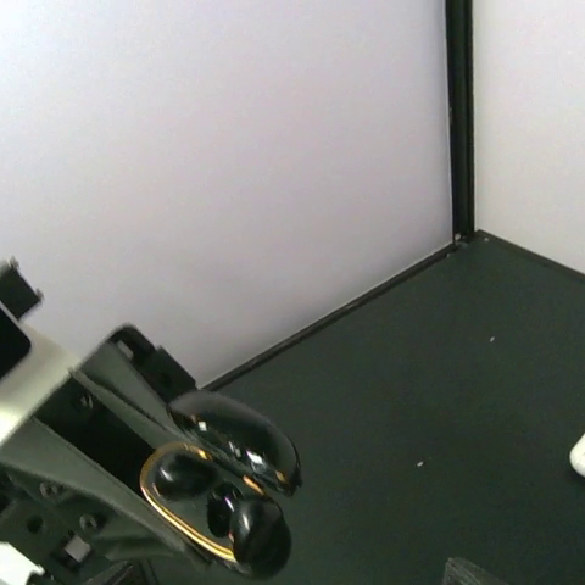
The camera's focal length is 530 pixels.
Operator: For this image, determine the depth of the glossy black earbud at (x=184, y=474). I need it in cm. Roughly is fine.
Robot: 17 cm
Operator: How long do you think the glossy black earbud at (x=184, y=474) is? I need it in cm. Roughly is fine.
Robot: 2 cm
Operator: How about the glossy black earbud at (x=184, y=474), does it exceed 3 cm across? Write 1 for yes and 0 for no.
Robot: 0
